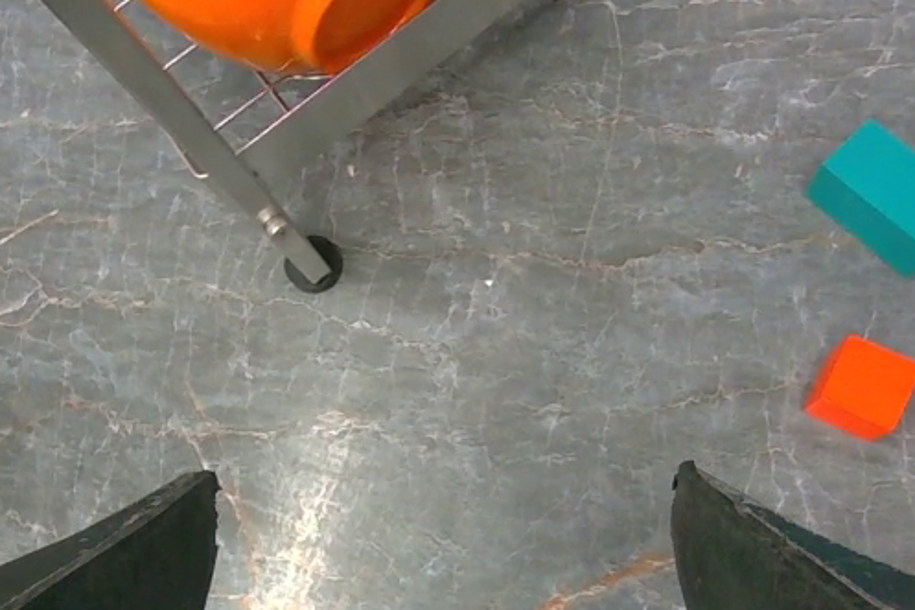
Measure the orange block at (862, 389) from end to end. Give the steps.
True span ≈ 3.2 cm
Opposite edges: (844, 432), (881, 346)
Span in the image = √((881 − 844)² + (432 − 346)²) = 94 px
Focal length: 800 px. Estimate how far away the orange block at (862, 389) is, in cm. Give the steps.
Distance = focal length × true span ÷ span in the image = 800 × 3.2 ÷ 94 = 27.2 cm
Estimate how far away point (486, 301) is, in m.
0.317
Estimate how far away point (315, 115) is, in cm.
26.9
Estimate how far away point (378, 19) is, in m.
0.261
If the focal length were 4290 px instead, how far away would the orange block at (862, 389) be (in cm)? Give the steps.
Distance = focal length × true span ÷ span in the image = 4290 × 3.2 ÷ 94 = 146.0 cm
